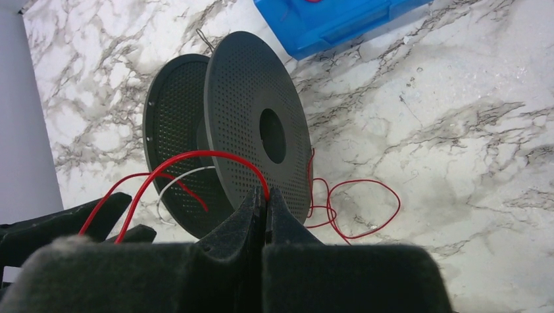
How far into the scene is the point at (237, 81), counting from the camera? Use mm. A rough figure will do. 231mm
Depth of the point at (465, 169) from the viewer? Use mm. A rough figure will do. 297mm
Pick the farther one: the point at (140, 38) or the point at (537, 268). The point at (140, 38)
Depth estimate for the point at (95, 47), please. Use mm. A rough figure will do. 546mm
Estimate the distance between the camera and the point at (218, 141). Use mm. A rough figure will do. 196mm
